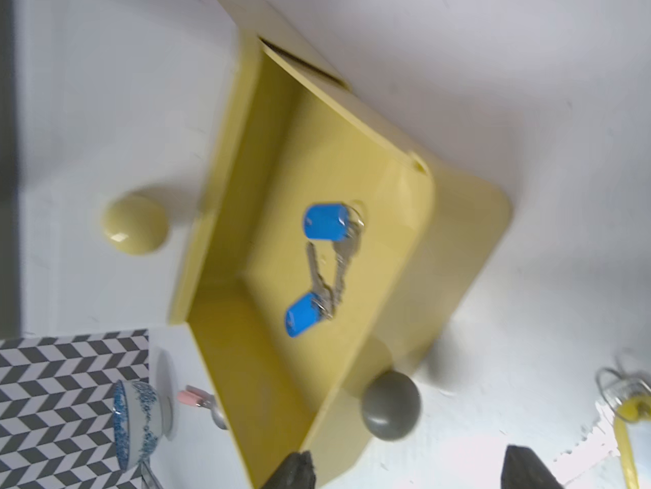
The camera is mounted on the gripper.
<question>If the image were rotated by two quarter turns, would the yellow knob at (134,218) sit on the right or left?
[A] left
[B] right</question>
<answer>[B] right</answer>
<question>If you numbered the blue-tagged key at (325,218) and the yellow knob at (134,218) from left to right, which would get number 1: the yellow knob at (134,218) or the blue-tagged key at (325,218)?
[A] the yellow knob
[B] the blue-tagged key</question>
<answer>[A] the yellow knob</answer>
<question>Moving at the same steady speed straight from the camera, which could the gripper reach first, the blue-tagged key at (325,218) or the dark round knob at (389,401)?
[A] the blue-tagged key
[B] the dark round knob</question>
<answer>[B] the dark round knob</answer>
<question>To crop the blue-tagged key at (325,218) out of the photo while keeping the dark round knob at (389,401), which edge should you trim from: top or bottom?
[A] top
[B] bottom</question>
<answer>[A] top</answer>
